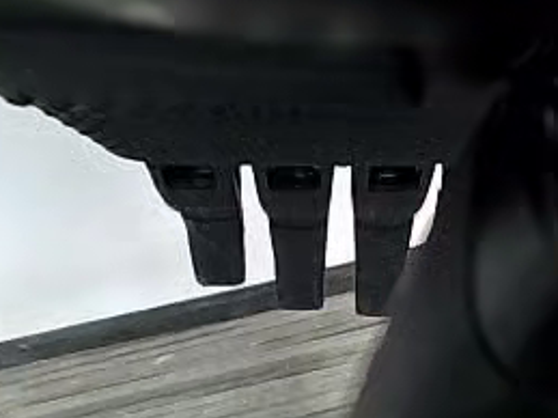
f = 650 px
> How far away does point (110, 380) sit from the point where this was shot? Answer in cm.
Approximately 60.2 cm.
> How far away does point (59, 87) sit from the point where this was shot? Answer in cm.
Approximately 6.8 cm.
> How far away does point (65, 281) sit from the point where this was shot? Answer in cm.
Approximately 62.2 cm.
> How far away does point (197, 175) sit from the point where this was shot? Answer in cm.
Approximately 12.4 cm.
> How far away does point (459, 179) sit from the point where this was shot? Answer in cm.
Approximately 6.4 cm.
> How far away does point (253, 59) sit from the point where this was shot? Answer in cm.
Approximately 5.8 cm.
